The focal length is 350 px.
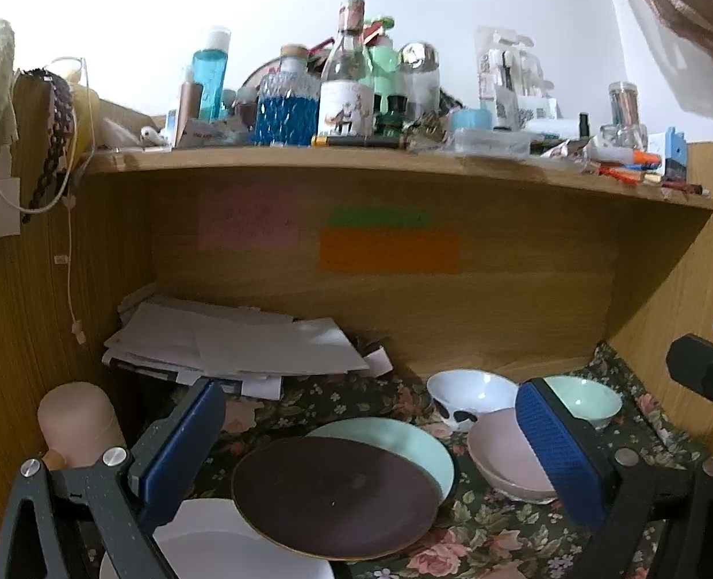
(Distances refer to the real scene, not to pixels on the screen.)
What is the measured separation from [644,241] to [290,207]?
55.5 cm

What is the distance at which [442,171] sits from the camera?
254mm

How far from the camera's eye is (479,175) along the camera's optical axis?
260 mm

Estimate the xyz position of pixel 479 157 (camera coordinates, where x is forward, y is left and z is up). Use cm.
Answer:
(25.1, -9.6, 10.3)

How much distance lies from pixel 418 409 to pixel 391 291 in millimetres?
172

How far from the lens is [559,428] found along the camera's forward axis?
7.6 centimetres

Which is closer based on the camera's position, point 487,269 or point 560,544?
point 560,544

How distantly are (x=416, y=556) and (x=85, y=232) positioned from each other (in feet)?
1.487

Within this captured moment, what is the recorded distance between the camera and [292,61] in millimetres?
273

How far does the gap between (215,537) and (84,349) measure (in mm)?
225

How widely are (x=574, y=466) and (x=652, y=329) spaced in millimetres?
532

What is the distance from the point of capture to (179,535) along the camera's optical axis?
0.227 m

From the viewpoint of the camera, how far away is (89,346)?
29.3 cm

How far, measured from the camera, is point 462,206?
0.473 metres

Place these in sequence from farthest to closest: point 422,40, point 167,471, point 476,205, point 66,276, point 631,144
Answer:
point 476,205 > point 422,40 > point 631,144 > point 66,276 > point 167,471

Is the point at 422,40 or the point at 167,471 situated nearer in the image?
the point at 167,471

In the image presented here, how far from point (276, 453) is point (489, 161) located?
0.370 meters

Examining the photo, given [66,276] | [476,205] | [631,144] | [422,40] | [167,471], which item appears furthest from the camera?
[476,205]

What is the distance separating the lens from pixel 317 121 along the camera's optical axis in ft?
0.921

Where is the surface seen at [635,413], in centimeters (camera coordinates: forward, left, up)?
(40.5, -44.0, -20.1)

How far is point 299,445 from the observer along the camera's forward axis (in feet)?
1.259

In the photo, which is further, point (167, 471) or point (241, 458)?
point (241, 458)

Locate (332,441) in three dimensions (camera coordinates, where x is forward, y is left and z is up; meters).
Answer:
(0.393, 0.030, -0.181)
